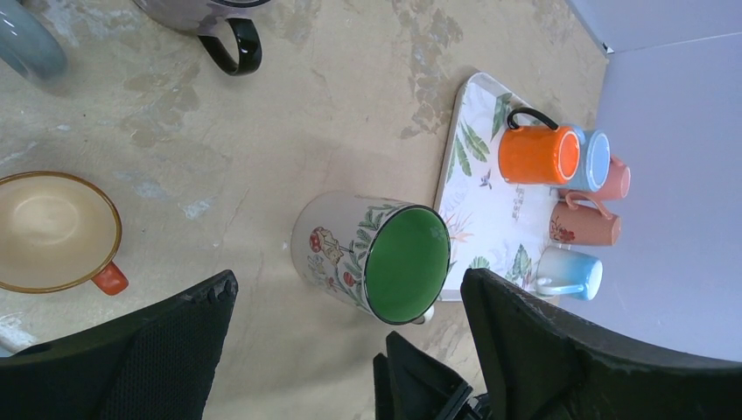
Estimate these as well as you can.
- If the orange mug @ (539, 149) were slid straight toward the handle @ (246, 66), would it move left or right across the image?
- left
- If the orange mug is dragged toward the handle, which side of the orange mug leads, left or right?
- left
- With +z pointing forward from the camera, does the orange mug have the greater z coordinate compared with the handle?
- yes
- From the viewpoint of someone looking out from the camera, is the leaf-print tray @ (495, 212) on their right or left?
- right
